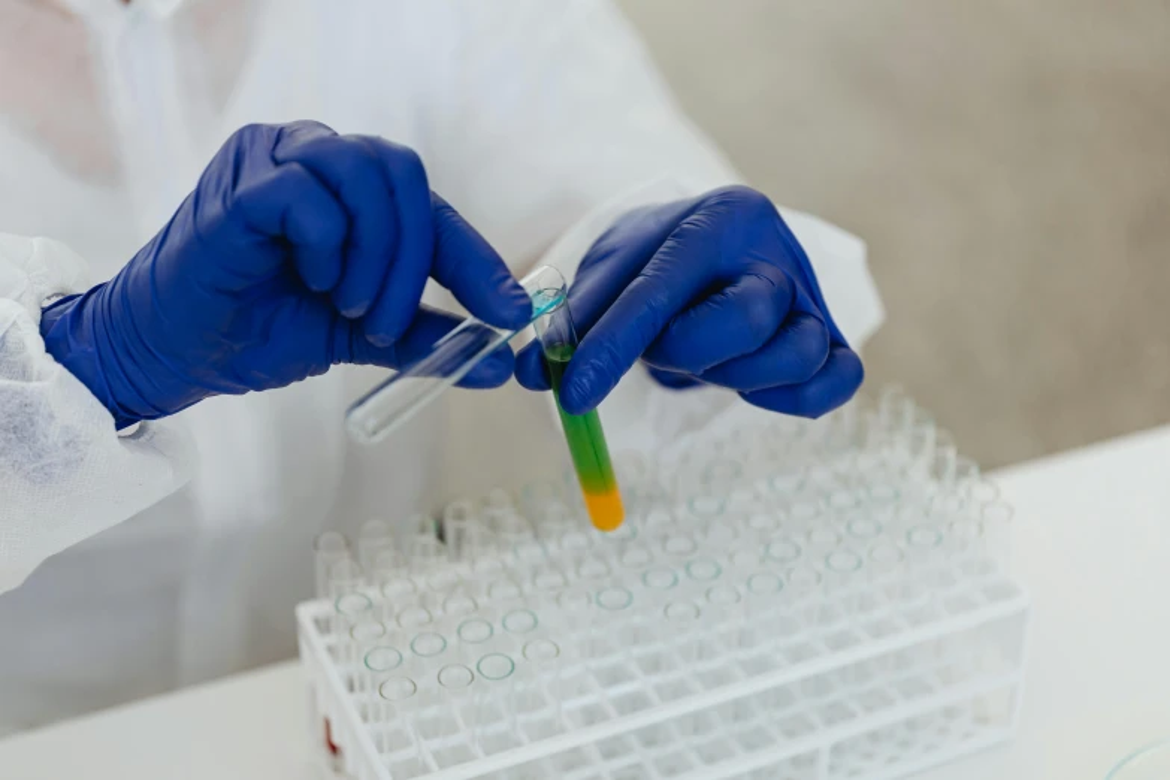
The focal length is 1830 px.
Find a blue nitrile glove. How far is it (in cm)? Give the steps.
Position in the image: (283, 275)
Edges: (45, 342), (466, 226)
Apparent span = √((466 − 45)² + (342 − 226)²) = 437 px
True span ≈ 12.8 cm
Distance = focal length × true span / apparent span = 1830 × 12.8 / 437 = 53.6 cm
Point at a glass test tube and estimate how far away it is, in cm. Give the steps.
Position in the image: (580, 423)
Edges: (547, 292), (610, 528)
Apparent span = √((610 − 547)² + (528 − 292)²) = 244 px
True span ≈ 7.7 cm
Distance = focal length × true span / apparent span = 1830 × 7.7 / 244 = 57.8 cm
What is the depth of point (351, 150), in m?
0.515
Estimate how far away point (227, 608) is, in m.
0.752
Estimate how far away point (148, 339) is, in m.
0.544
